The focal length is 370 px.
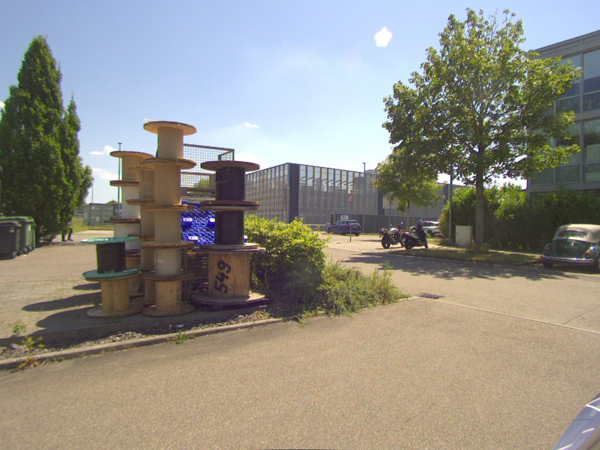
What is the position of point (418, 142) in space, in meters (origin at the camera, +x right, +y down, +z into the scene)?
(4.56, -3.06, 14.30)

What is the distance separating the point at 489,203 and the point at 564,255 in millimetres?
8219

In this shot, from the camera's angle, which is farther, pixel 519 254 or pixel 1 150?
pixel 1 150

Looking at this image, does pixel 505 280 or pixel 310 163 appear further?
pixel 310 163

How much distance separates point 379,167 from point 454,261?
15337 millimetres

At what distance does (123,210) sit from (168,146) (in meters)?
2.10

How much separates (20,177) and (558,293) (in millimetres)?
19517

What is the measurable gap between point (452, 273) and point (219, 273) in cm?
719

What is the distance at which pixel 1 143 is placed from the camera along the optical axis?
16.1 meters

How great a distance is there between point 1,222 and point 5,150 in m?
6.07

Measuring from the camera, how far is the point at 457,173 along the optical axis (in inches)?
671

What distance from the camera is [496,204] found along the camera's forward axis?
19.8 metres

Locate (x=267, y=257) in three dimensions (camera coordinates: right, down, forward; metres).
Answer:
(-0.66, 0.63, 7.54)

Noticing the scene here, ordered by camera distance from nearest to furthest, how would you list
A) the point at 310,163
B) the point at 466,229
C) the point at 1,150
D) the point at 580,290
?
the point at 580,290
the point at 1,150
the point at 466,229
the point at 310,163

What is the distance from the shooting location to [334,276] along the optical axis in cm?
723

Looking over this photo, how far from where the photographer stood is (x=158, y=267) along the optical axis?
5.72 m

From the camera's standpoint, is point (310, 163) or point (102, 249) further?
point (310, 163)

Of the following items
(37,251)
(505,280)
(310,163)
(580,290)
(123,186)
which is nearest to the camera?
(123,186)

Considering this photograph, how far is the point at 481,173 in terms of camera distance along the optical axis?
15.8 m

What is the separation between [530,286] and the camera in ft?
28.5

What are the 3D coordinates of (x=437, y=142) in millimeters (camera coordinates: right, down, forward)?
(5306, -3047, 14293)

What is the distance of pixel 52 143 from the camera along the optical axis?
16.5 m

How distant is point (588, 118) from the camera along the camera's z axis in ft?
64.8
